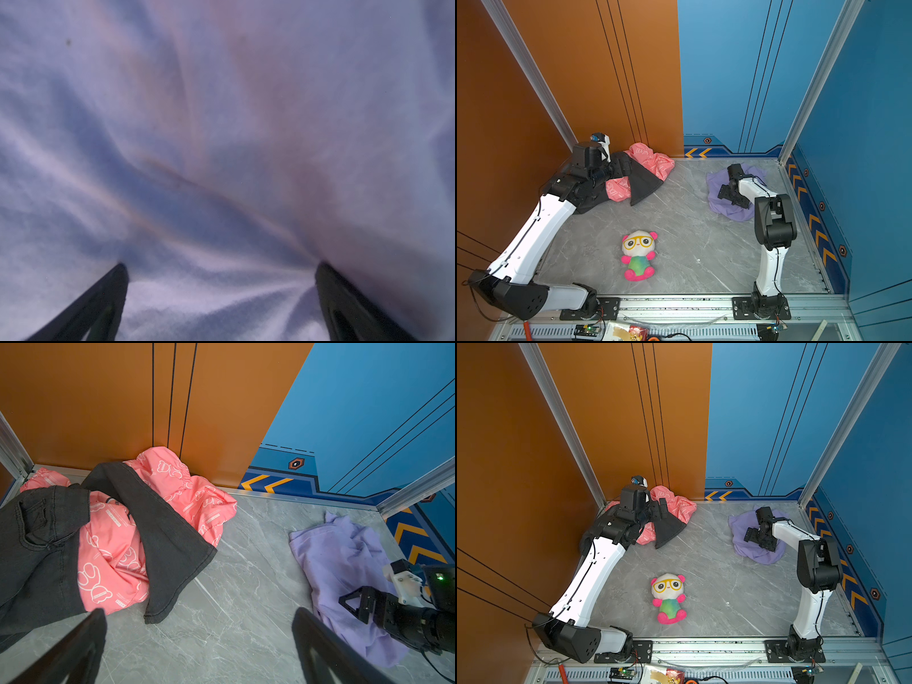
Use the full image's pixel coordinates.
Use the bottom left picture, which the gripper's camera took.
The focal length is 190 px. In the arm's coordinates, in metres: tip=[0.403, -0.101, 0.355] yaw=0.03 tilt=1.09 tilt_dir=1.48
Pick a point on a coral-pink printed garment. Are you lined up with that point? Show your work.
Coral-pink printed garment: pixel (109, 561)
Spot straight below the gripper: (163, 646)
Gap right in the image ≈ -0.113 m
Gap up in the image ≈ 0.117 m
Image right, in the arm's axes = (cos(yaw), sin(yaw)) = (cos(0.03), sin(0.03)) = (1.000, 0.030)
Image up, in the arm's axes = (-sin(yaw), cos(yaw)) = (-0.030, 1.000)
Move = gap right × image right + gap up × image up = -0.113 × (1.000, 0.030) + 0.117 × (-0.030, 1.000) = (-0.117, 0.114) m
New position = tip + move = (0.403, -0.101) + (-0.117, 0.114) = (0.286, 0.013) m
Length of the move = √((-0.117)² + 0.114²) = 0.163 m
Lined up (within 0.02 m)? 0.163 ≥ 0.02, so no
